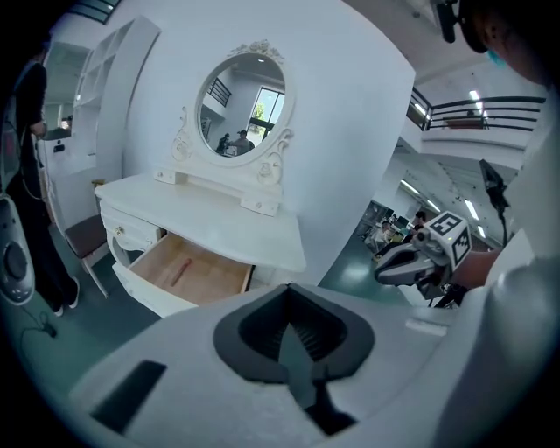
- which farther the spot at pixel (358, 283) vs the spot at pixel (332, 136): spot at pixel (358, 283)
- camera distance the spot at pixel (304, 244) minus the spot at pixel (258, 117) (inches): 12.7
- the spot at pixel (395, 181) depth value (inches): 112.5
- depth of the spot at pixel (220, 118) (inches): 22.5
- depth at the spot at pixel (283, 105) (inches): 20.2
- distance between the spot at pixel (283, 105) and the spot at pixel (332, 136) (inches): 11.7
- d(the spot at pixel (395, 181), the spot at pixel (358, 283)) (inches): 122.4
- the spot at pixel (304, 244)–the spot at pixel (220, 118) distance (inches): 36.6
